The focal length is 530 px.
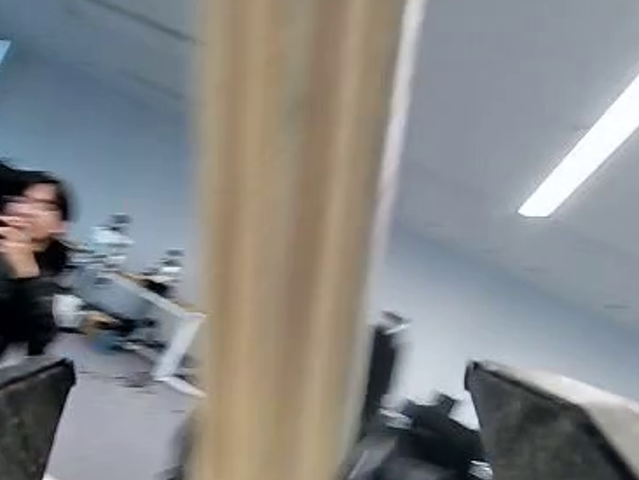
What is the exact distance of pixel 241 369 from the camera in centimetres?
9.3

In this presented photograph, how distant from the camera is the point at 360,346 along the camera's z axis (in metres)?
0.096

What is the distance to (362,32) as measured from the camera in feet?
0.278

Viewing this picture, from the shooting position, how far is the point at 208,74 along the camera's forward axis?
0.089 m

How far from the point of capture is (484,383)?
0.087 meters

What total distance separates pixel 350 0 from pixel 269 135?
21mm

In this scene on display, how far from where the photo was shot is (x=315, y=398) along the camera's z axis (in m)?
0.094

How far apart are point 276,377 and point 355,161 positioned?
0.130 ft

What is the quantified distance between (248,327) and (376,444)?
140 millimetres

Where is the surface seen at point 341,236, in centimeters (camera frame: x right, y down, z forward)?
(0.3, 0.0, 8.9)

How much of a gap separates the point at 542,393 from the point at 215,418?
5.7cm

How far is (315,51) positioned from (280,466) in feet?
0.239

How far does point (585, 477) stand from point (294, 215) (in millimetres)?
54

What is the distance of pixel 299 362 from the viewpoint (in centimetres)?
9.2

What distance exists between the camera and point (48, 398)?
76 mm

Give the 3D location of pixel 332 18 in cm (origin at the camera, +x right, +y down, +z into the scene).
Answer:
(0.1, -3.2, 8.4)

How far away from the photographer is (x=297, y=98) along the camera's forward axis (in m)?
0.085

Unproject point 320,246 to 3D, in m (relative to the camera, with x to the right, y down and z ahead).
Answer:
(0.000, 0.001, 0.089)
